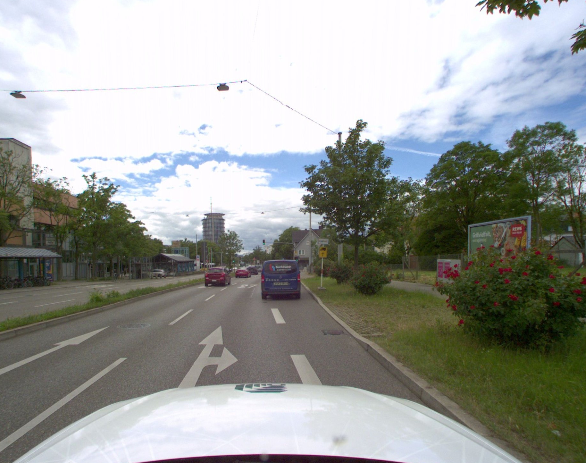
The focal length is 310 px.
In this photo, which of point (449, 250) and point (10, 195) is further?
point (449, 250)

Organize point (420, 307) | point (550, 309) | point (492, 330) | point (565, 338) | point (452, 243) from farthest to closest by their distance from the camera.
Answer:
point (452, 243)
point (420, 307)
point (565, 338)
point (492, 330)
point (550, 309)

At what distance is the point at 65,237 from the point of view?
39.1 metres

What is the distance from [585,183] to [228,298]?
45.1 metres

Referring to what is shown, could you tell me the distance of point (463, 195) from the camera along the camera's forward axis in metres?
39.2

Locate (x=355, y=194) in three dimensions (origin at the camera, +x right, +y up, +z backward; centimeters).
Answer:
(314, 183, -1700)

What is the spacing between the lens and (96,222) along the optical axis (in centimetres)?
3574

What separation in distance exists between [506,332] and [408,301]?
23.7 feet

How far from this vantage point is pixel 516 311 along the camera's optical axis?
4691mm

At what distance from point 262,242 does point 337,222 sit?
125ft

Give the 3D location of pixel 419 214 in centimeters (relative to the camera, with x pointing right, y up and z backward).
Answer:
(1933, 230, -5212)

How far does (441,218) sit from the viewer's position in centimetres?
3963

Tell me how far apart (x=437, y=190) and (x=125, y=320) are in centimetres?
4375

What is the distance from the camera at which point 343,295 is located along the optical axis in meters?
14.0

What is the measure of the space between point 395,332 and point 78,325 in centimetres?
769

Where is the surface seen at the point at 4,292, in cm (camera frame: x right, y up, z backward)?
(-2178, -445, -2069)

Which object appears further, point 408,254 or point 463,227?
point 408,254

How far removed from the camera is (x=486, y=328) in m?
5.50

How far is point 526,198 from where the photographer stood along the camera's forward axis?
32.9 metres

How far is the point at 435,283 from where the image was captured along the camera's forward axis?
548 centimetres

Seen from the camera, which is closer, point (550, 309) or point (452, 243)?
point (550, 309)

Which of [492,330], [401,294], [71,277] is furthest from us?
[71,277]

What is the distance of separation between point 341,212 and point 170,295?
998cm
